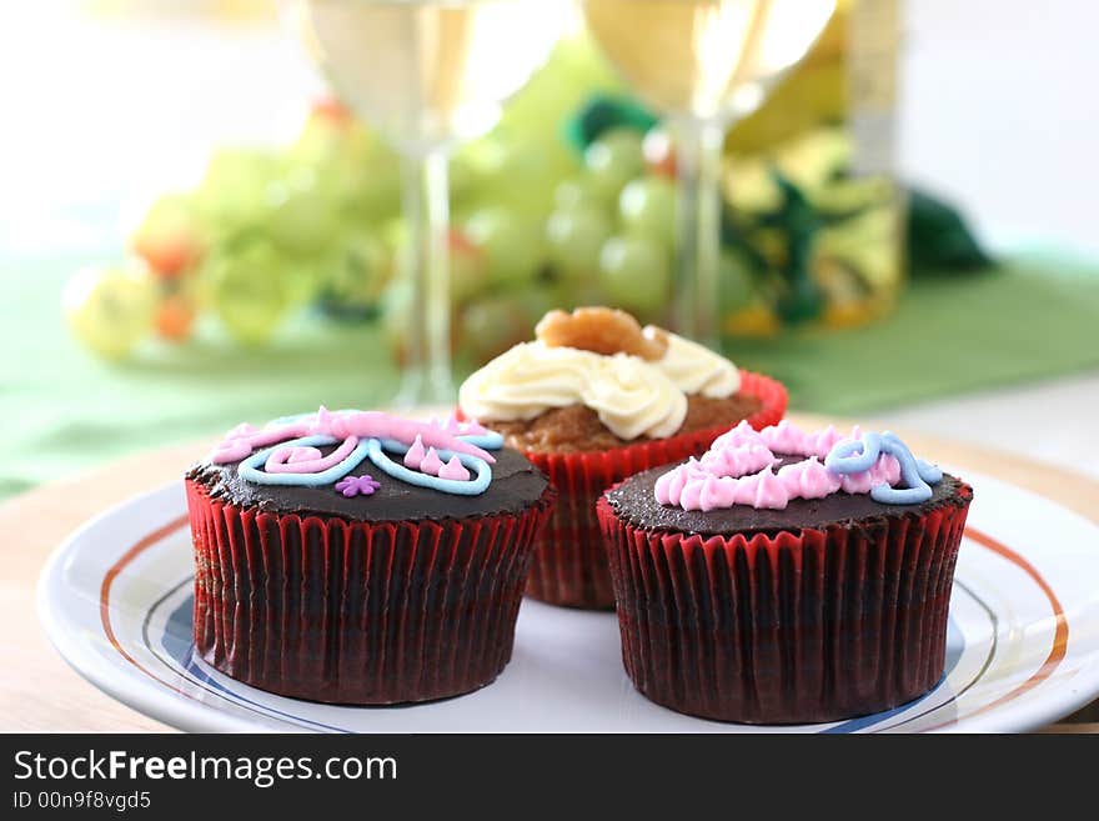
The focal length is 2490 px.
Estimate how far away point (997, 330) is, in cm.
82.3
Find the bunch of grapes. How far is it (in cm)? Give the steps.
Pixel: (360, 229)
Edge pixels: (70, 289), (675, 189)
Size in the image = sqrt((675 - 70)**2 + (289 - 189)**2) = 613 px
Actual size ~ 19.3 cm
Distance from the camera = focal length * actual size / size in the image = 2490 * 19.3 / 613 = 78.4 cm
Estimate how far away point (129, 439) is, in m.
0.696
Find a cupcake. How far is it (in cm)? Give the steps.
Pixel: (361, 555)
Edge pixels: (196, 565), (533, 542)
Size in the image = sqrt((533 - 196)**2 + (565 - 542)**2) = 338 px
Actual size ~ 6.6 cm
Distance from the camera = focal length * actual size / size in the image = 2490 * 6.6 / 338 = 48.6 cm
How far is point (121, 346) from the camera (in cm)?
77.1
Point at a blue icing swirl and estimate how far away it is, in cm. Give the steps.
Pixel: (377, 459)
Edge pixels: (242, 461), (490, 466)
Size in the image = sqrt((490 - 242)**2 + (466 - 461)**2) = 248 px
Actual size ~ 4.8 cm
Distance from the camera = focal length * actual size / size in the image = 2490 * 4.8 / 248 = 48.2 cm
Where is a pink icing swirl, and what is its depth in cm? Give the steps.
Pixel: (758, 475)
Edge pixels: (656, 482), (896, 460)
Size in the image = sqrt((896 - 656)**2 + (482 - 460)**2) = 241 px
Actual size ~ 4.6 cm
Distance from the camera = focal length * actual size / size in the image = 2490 * 4.6 / 241 = 47.5 cm
